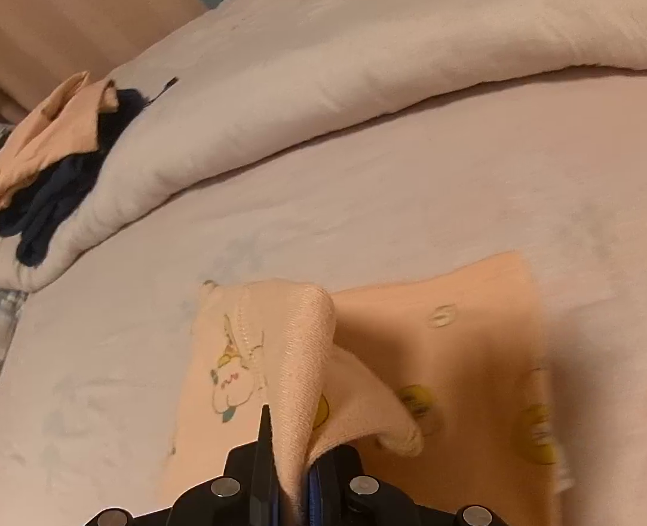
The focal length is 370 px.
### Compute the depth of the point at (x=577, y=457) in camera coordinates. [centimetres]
9.6 cm

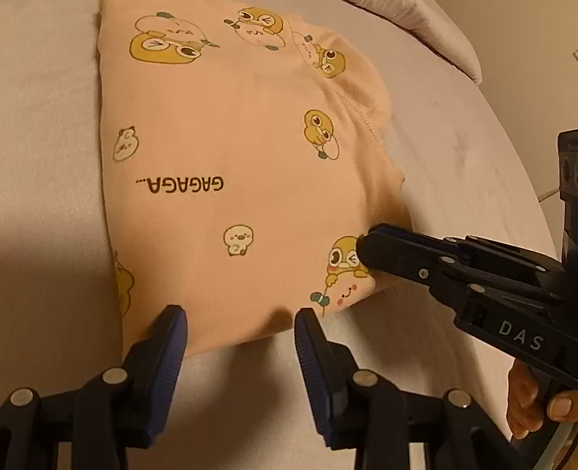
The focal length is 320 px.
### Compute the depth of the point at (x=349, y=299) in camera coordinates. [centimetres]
15.1 cm

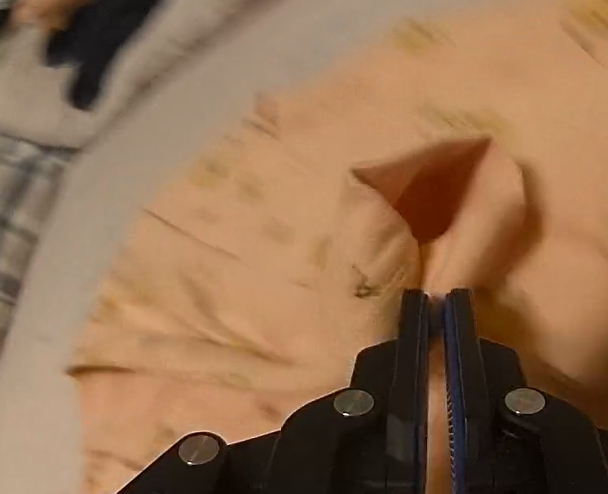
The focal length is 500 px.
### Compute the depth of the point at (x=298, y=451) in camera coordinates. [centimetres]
7.4 cm

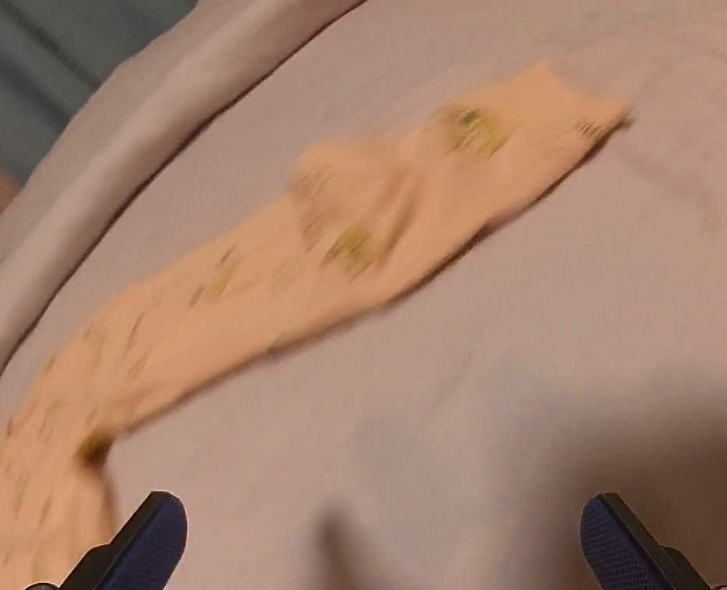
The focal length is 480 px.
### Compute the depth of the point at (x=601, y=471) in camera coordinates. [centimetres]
9.1 cm

